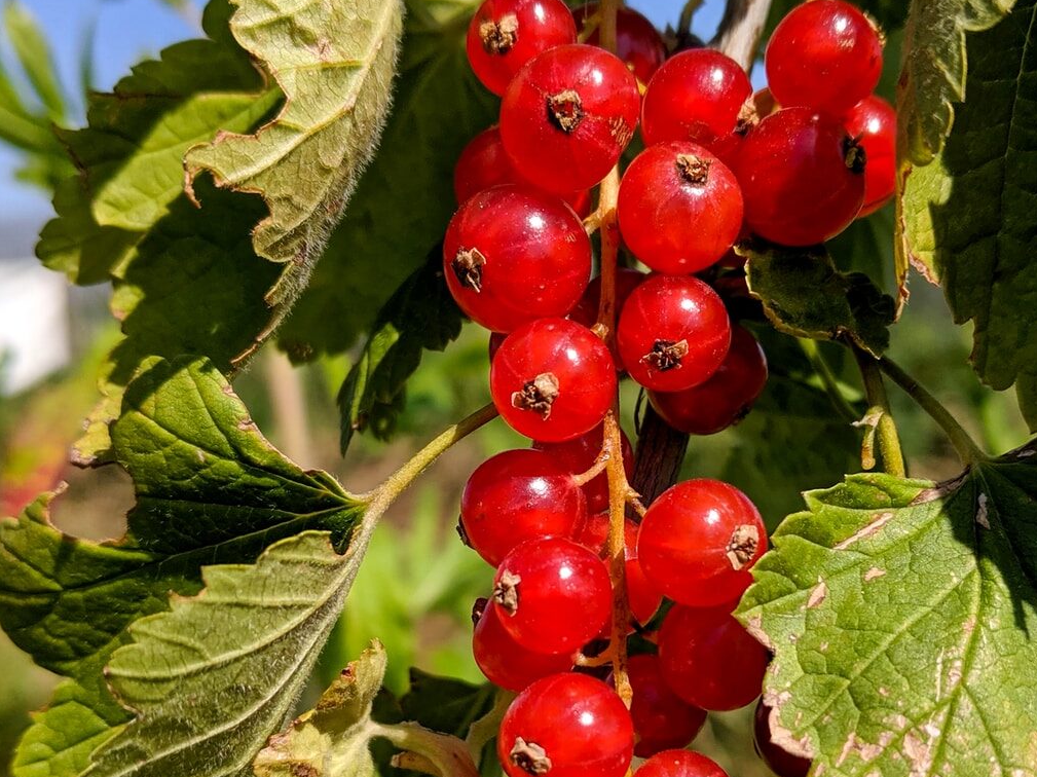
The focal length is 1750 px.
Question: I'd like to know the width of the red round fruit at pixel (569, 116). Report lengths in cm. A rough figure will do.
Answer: 1 cm

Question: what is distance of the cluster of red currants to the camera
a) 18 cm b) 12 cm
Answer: b

